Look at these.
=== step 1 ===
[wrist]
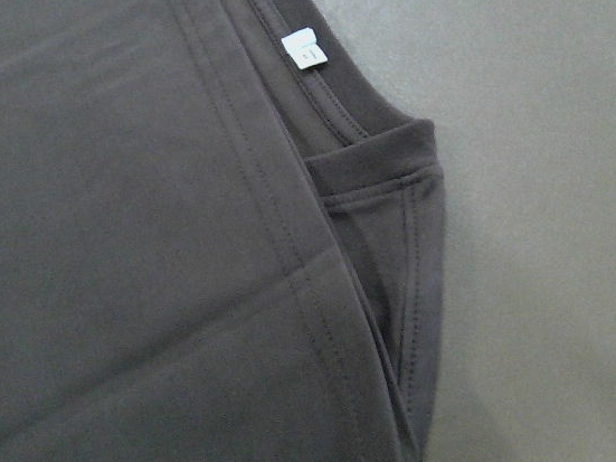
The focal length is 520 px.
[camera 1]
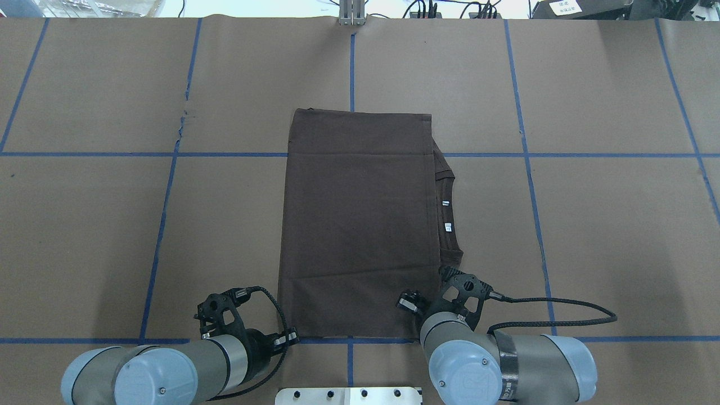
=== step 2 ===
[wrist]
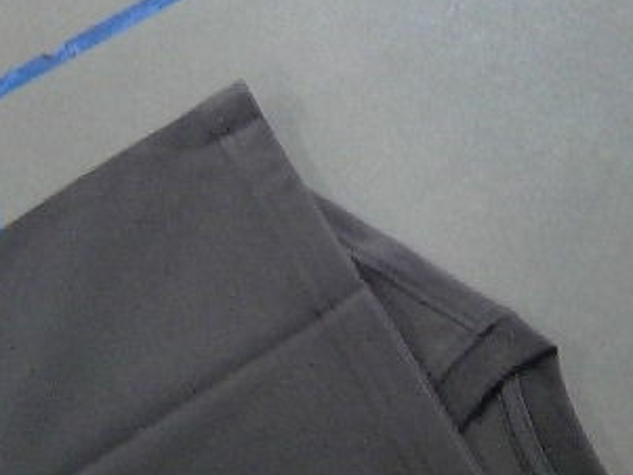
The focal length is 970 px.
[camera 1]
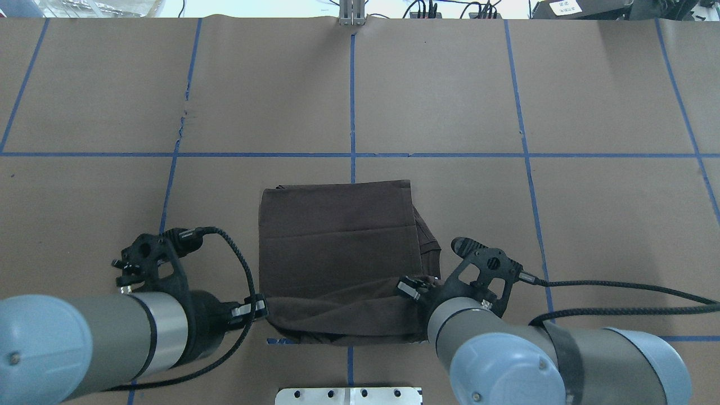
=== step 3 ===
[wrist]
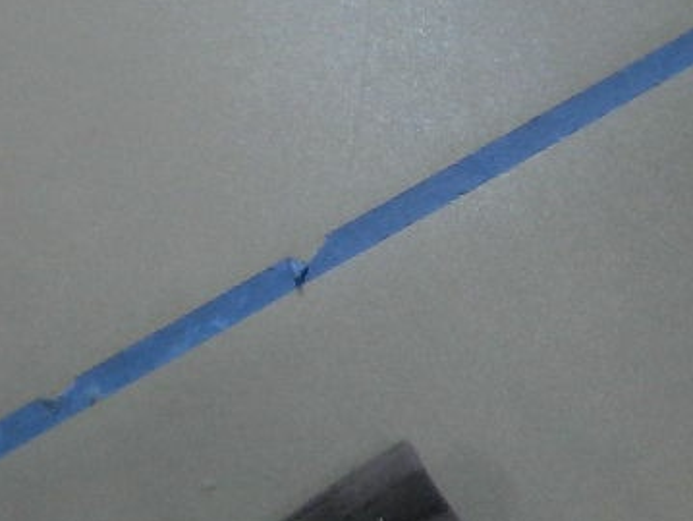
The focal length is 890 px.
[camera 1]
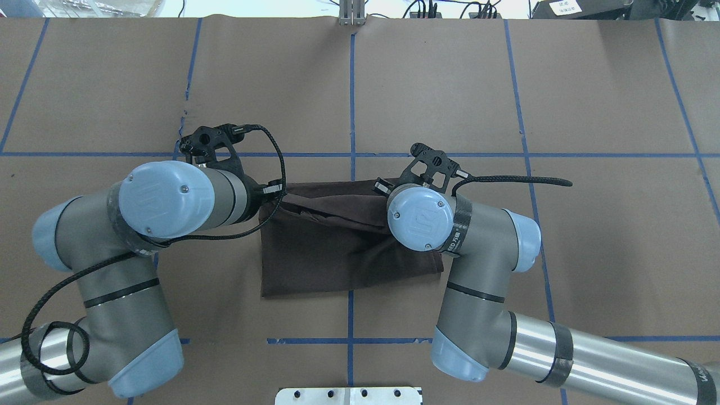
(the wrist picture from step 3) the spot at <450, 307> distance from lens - 23.5 cm
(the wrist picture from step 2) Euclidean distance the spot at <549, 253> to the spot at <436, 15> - 11.4 cm
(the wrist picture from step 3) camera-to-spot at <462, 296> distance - 23.5 cm
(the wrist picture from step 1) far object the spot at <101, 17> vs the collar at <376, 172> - The spot at <101, 17>
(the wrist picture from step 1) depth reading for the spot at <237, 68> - 21.4 cm
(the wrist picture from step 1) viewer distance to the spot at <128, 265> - 19.2 cm
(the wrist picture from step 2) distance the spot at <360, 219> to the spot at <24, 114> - 16.4 cm
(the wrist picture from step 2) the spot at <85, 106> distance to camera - 43.0 cm
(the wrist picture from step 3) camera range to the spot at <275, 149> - 26.7 cm
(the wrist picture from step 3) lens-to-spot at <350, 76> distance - 27.3 cm
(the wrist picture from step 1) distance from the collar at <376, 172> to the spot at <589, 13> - 10.7 cm
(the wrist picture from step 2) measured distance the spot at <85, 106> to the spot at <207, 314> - 11.6 cm
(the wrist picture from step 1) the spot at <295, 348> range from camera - 17.4 cm
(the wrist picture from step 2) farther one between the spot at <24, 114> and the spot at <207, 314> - The spot at <24, 114>
